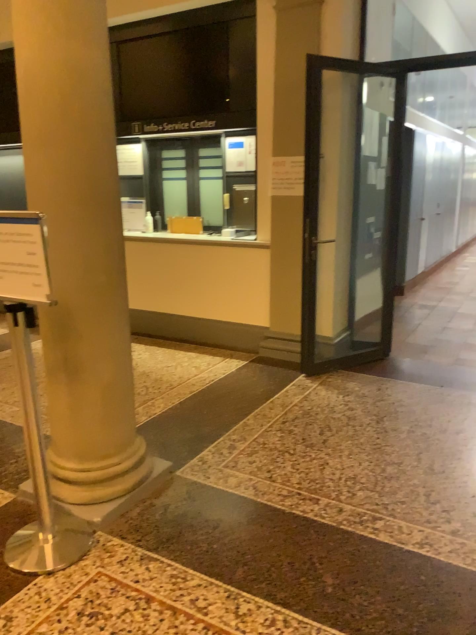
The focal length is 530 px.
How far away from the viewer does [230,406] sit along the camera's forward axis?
3.54 meters

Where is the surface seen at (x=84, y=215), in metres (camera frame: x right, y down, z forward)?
(-0.63, -0.39, 2.18)

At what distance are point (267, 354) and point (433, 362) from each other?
138 cm

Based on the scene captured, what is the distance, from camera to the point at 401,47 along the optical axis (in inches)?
162

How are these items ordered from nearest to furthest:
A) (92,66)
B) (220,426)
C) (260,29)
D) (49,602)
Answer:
(49,602), (92,66), (220,426), (260,29)

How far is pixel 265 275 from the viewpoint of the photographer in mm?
4574

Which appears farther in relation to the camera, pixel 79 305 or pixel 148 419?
pixel 148 419

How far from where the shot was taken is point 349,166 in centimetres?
416

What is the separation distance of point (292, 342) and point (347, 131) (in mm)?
1740

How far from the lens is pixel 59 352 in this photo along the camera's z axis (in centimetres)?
228

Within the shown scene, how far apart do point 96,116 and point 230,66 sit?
2798mm

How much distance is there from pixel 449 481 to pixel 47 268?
2.14 meters

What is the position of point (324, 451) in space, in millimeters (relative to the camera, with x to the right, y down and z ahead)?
(490, 786, 2934)

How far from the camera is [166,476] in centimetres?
269

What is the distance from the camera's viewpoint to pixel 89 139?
6.99ft

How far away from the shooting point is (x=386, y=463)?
2789 millimetres

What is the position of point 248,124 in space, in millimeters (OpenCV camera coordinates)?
(95, -1621, 4574)

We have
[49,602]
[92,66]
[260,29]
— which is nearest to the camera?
[49,602]

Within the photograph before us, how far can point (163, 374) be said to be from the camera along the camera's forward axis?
4148 mm

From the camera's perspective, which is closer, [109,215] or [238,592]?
[238,592]

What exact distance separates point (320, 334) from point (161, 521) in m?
2.43

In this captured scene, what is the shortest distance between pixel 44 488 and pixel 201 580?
28.4 inches

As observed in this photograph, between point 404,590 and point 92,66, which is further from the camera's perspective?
point 92,66
